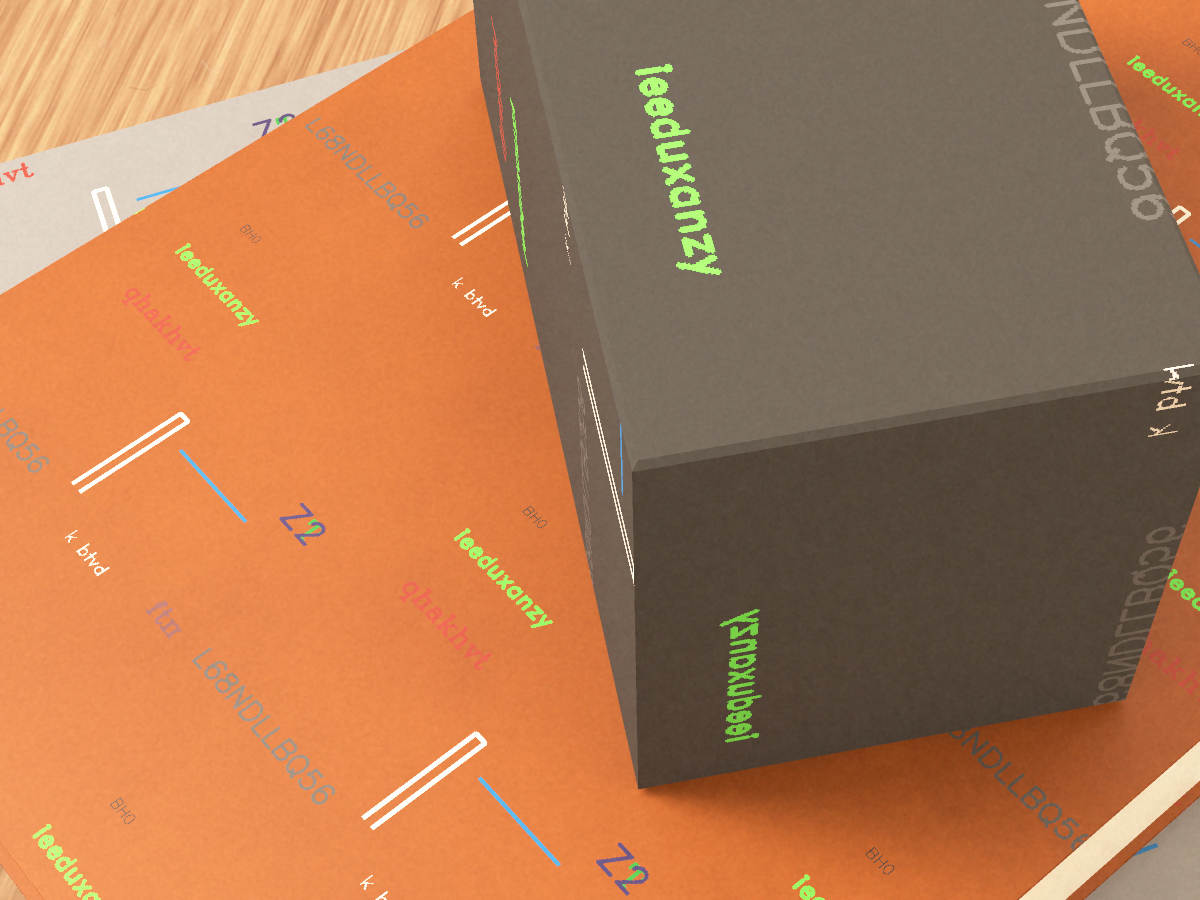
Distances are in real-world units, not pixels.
The Euclidean distance from pixel <1168, 23> to pixel <29, 611> measures 20 cm.
Pixel <655, 215> sits 25 cm from the camera.
Comparing pixel <51, 63> with pixel <503, 558>, the nearer to the camera is pixel <503, 558>.
From the viewpoint of this photo, pixel <29, 611> is 31 cm away.
